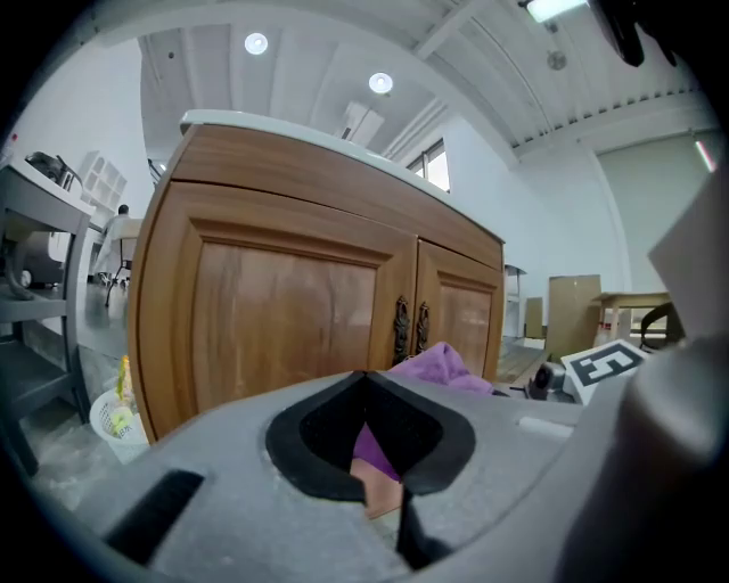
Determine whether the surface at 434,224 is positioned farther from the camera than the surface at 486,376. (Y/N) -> N
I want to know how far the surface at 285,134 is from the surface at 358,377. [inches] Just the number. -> 9.2
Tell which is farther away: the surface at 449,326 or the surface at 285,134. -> surface at 449,326
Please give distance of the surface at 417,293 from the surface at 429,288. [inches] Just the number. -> 0.9
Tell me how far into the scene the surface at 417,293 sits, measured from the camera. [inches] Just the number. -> 8.1
